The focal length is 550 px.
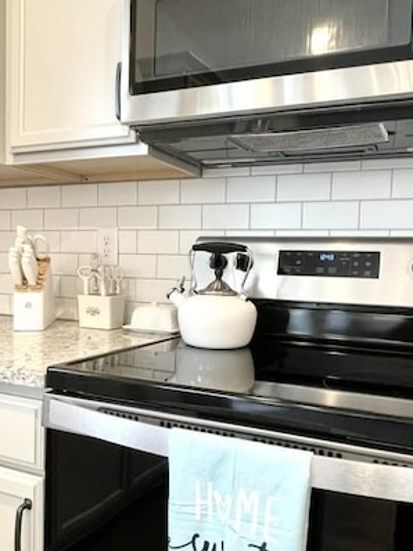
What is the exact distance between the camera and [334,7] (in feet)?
3.46

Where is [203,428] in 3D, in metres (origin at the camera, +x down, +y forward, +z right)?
(0.24, 0.87, 0.00)

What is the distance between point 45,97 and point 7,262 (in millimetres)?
680

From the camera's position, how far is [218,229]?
1.60 metres

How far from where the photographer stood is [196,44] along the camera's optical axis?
1193mm

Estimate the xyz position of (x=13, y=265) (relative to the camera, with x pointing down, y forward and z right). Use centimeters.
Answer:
(-3, 159, -55)

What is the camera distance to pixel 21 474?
3.68 ft

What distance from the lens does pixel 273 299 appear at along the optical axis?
4.73 ft

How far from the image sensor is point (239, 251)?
1425 mm

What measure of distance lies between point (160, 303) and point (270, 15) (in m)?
0.82

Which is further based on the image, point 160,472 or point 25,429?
point 25,429

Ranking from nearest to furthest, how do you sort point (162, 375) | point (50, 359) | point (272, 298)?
1. point (162, 375)
2. point (50, 359)
3. point (272, 298)

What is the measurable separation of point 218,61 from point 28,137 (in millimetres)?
644

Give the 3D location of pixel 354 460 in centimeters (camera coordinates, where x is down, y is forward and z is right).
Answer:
(26, 75, 20)

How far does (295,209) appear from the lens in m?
1.51

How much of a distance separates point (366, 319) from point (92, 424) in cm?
71

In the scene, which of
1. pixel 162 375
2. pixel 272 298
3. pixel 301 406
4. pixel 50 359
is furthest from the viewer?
pixel 272 298

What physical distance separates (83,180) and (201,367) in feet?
3.13

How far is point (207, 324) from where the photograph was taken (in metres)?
1.29

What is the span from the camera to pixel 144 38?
125cm

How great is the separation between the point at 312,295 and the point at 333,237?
16cm

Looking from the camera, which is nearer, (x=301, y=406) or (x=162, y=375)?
(x=301, y=406)

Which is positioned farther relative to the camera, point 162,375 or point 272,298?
point 272,298
